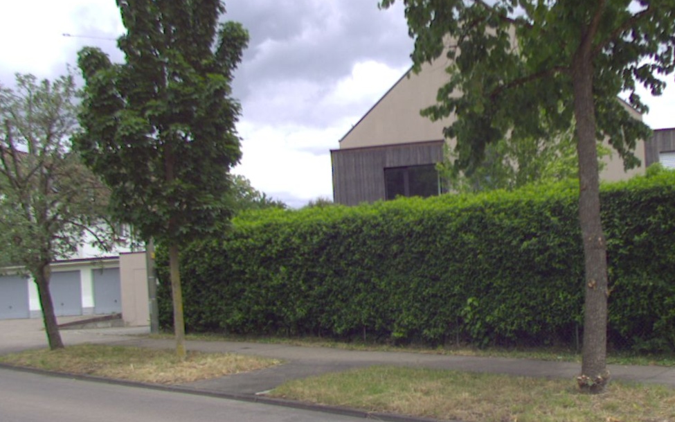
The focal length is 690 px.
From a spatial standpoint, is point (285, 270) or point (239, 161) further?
point (285, 270)

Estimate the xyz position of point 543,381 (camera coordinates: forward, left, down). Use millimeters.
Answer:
(8666, -2692, 2152)

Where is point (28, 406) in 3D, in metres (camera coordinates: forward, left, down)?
(9.89, 4.29, 2.67)

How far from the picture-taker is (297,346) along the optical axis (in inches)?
622

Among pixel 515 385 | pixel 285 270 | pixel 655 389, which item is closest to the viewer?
pixel 655 389

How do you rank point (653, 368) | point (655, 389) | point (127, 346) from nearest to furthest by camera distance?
1. point (655, 389)
2. point (653, 368)
3. point (127, 346)

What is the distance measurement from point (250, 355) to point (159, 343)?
501 cm

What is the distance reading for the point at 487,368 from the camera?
10.6m

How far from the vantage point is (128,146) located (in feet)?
40.9

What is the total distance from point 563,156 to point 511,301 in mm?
6497

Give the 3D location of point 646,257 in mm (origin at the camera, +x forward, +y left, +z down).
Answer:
(10472, -4869, 694)

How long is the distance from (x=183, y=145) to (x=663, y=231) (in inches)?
315

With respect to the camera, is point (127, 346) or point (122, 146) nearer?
point (122, 146)

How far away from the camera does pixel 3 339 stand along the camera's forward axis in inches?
949

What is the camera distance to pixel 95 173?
50.5 ft

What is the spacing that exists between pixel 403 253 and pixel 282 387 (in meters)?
5.36

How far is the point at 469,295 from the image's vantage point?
509 inches

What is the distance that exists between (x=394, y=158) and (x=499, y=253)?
14.6 meters

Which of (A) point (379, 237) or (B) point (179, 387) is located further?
(A) point (379, 237)

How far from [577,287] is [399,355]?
3657mm

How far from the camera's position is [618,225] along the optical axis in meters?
10.9

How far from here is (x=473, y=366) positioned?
424 inches

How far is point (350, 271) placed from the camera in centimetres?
1505
